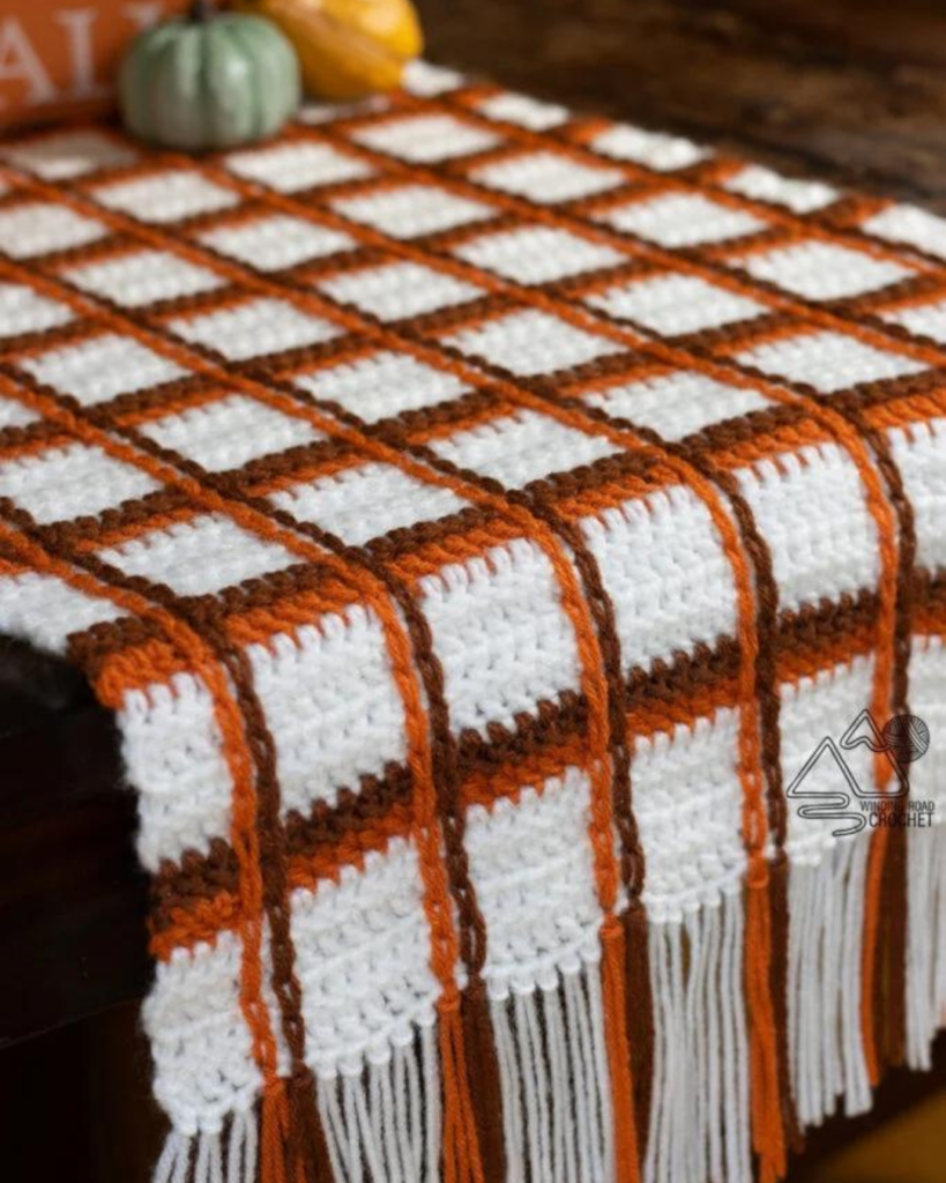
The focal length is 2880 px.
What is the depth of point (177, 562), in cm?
87.0
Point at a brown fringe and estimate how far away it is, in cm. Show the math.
Location: (783, 991)
Opposite edges: (776, 852), (795, 1150)
Apparent size = √((795 - 776)² + (1150 - 852)²) = 299 px
Physical size ≈ 9.9 cm
Depth = focal length × physical size / apparent size = 2880 × 9.9 / 299 = 95.4 cm
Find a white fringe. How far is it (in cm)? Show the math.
Location: (828, 982)
Opposite edges: (818, 1124), (840, 840)
Apparent size = √((840 - 818)² + (1124 - 840)²) = 285 px
Physical size ≈ 9.6 cm
Depth = focal length × physical size / apparent size = 2880 × 9.6 / 285 = 97.0 cm
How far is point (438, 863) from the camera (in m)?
0.87
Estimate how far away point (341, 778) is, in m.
0.85
